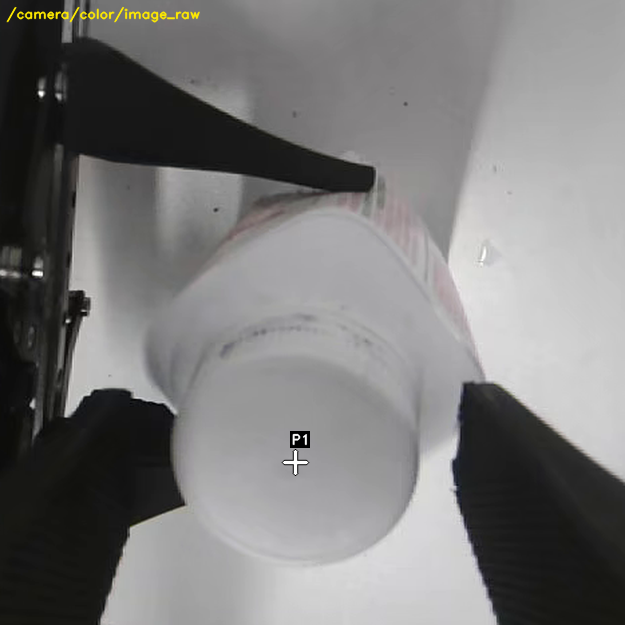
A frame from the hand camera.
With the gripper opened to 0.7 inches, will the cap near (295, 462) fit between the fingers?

nope

